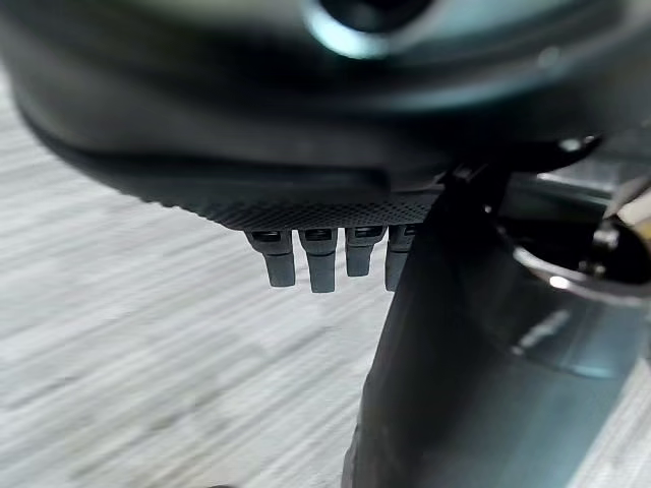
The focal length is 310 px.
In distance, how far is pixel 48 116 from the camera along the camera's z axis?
5.3cm

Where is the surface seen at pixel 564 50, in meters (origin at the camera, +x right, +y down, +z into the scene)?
(0.032, -0.030, 0.044)

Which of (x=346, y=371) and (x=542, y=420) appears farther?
(x=346, y=371)

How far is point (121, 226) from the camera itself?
1.770 ft

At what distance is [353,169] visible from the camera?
6.4cm

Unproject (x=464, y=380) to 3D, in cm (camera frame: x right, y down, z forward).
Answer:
(2.6, 2.7, 6.6)

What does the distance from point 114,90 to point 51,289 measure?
2.029ft

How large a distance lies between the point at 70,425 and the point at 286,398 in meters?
0.313

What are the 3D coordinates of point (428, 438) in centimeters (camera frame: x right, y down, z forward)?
(2.1, 4.4, 7.4)

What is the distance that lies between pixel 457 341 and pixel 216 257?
55.8cm

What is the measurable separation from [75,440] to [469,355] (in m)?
0.612

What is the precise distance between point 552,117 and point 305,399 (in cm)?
55.8

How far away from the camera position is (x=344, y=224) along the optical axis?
0.089m

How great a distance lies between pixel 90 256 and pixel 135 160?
0.591m

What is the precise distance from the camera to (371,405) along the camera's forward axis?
91 mm

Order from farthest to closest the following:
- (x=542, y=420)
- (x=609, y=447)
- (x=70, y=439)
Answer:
1. (x=609, y=447)
2. (x=70, y=439)
3. (x=542, y=420)

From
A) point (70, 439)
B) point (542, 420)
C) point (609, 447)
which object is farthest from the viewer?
point (609, 447)

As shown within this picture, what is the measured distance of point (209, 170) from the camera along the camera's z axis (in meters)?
0.064

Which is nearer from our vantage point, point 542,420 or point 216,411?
point 542,420

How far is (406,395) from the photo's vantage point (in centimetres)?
7.8

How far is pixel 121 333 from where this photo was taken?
0.494 metres

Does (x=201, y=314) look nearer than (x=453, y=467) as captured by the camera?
No

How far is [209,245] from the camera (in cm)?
56.6
